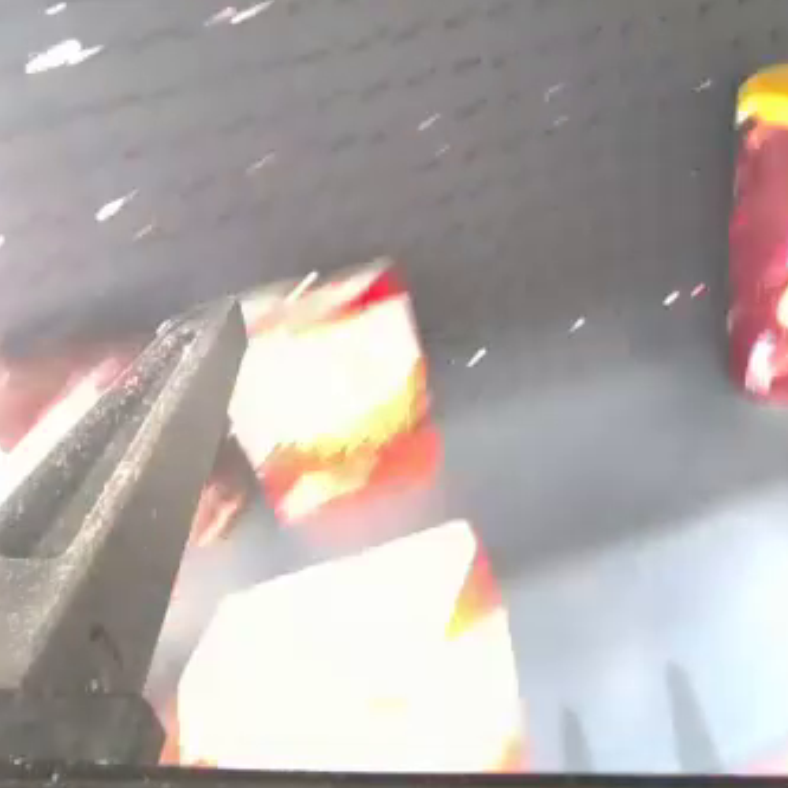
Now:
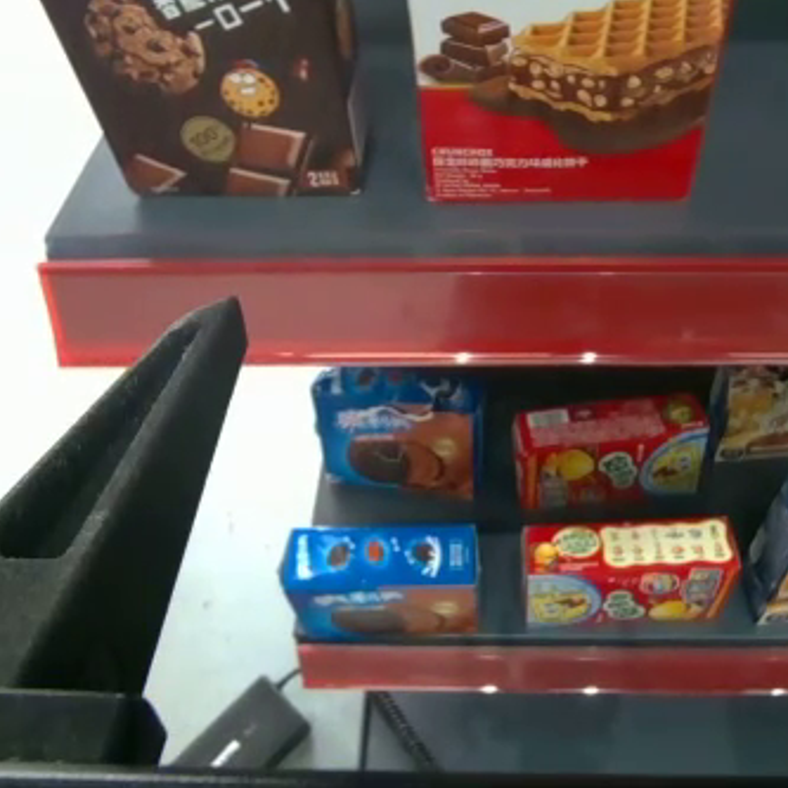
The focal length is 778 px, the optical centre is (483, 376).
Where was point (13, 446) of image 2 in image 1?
out of view
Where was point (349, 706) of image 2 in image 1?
out of view
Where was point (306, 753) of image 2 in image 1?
out of view
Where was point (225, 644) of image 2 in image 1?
out of view
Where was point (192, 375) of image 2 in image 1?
on the gripper
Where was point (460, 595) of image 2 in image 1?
out of view
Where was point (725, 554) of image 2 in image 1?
out of view
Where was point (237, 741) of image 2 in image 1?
out of view
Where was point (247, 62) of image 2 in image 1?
out of view
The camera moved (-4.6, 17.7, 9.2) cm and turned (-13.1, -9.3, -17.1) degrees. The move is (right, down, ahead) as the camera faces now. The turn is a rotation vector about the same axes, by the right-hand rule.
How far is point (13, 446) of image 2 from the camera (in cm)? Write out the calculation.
In image 1: out of view, so can't triangulate
Estimated depth ~ 112.0 cm
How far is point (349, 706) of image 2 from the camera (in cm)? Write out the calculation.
In image 1: out of view, so can't triangulate
Estimated depth ~ 87.7 cm
